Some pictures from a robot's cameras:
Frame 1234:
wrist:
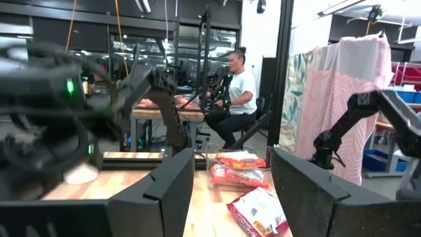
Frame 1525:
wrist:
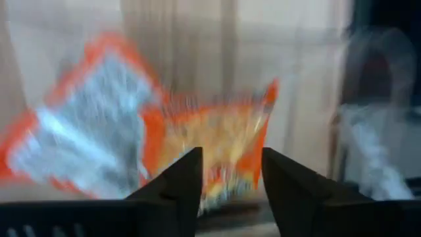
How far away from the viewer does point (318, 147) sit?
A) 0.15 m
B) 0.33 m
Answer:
B)
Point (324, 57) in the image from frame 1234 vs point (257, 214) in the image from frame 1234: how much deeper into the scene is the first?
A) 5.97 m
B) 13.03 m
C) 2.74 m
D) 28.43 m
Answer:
C)
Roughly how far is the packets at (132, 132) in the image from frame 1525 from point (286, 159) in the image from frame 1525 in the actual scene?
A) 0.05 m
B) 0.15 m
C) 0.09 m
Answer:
B)
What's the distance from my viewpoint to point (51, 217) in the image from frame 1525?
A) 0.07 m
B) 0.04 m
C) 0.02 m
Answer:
B)
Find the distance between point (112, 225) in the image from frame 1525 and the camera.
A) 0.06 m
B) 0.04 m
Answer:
B)
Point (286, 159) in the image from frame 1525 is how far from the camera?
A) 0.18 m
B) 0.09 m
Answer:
B)
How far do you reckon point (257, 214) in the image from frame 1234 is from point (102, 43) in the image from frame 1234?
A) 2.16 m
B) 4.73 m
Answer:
B)
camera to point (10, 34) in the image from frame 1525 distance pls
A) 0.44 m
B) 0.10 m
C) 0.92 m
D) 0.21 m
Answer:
D)
